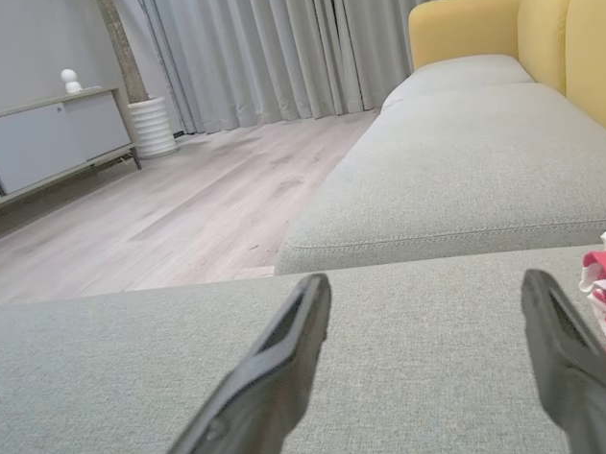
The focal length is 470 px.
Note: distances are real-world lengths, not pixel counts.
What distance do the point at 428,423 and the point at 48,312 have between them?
0.431 meters

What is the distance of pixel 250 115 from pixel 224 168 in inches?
54.81

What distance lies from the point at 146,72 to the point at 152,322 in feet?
12.296

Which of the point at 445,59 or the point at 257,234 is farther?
the point at 445,59

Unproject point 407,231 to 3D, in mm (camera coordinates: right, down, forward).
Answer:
(129, 6, 580)

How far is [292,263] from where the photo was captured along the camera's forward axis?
0.635 m

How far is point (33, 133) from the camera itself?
2.517m

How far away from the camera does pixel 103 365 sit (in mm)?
374

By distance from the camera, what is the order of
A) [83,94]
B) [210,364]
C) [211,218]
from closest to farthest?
[210,364] → [211,218] → [83,94]

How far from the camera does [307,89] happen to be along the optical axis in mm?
3770

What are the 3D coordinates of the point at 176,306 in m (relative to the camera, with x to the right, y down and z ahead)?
(-0.108, 0.071, 0.452)

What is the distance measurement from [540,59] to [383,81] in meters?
2.013

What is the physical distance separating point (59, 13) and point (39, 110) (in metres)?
0.960

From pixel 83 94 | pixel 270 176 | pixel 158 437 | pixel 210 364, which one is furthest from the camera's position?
pixel 83 94

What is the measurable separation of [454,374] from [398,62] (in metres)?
3.540

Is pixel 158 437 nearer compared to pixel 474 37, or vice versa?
pixel 158 437

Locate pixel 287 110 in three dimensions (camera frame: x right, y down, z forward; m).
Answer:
(-0.104, -0.909, 3.898)

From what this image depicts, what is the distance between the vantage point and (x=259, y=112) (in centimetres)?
396.7

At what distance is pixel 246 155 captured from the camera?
9.624 feet

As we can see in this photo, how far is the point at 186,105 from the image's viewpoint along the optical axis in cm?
412.6

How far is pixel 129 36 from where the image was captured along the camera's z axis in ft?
12.246

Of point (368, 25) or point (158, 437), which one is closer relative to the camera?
point (158, 437)

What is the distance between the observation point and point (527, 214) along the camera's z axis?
0.529m
